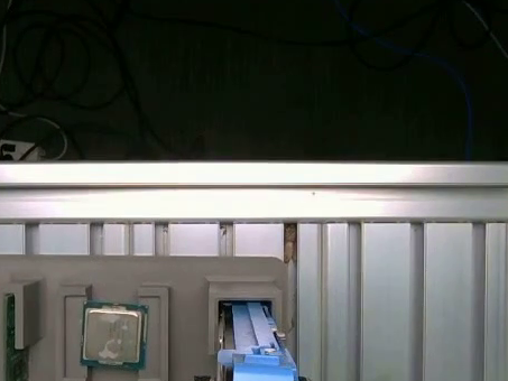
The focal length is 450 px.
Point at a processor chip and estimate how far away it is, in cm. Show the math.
Position in the image: (112, 334)
Edges: (82, 334), (146, 337)
Apparent span = sqrt((146 - 82)**2 + (337 - 334)**2) = 64 px
Real span ~ 3.6 cm
Distance from the camera = focal length * real span / apparent span = 450 * 3.6 / 64 = 25.3 cm
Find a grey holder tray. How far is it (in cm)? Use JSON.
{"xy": [176, 275], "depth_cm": 26.4}
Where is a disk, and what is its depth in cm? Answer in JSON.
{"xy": [254, 325], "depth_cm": 18.4}
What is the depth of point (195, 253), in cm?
27.2
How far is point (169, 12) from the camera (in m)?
1.093
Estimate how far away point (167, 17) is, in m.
1.094
